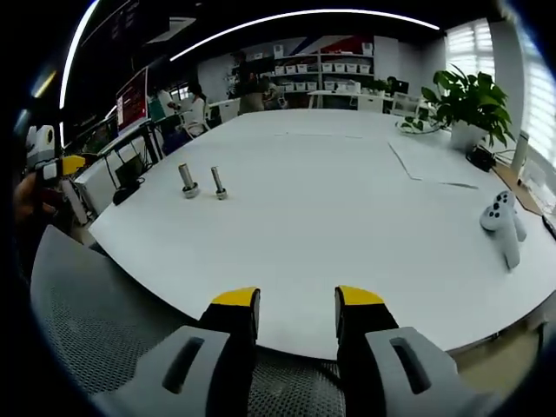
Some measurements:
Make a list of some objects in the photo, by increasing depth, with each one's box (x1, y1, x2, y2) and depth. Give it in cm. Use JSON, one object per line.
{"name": "metal bolt", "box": [211, 167, 227, 200], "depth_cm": 31.7}
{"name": "white chair", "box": [391, 92, 420, 116], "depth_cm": 219.9}
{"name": "white chair", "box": [357, 96, 383, 113], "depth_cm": 247.4}
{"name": "white storage bin", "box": [334, 63, 346, 72], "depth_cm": 376.2}
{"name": "white storage bin", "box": [274, 44, 284, 59], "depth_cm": 396.5}
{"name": "white storage bin", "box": [295, 83, 307, 91], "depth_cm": 442.6}

